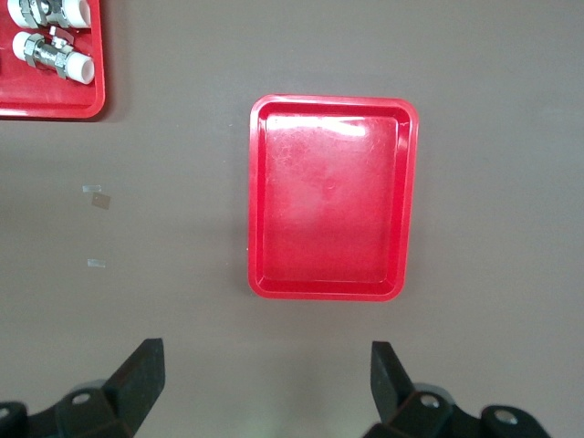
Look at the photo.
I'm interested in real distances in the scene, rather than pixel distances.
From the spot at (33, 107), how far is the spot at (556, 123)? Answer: About 85.1 cm apart.
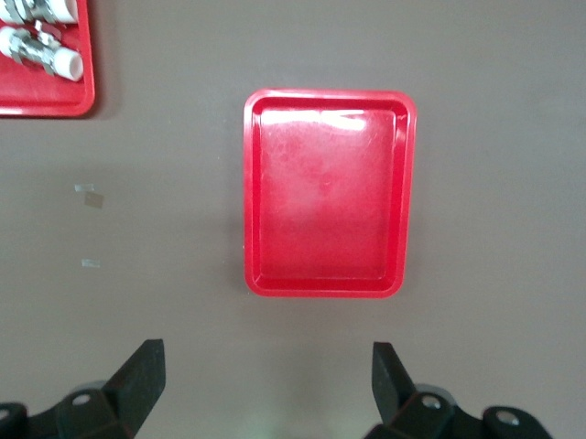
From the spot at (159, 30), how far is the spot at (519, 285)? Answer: About 73.5 cm apart.
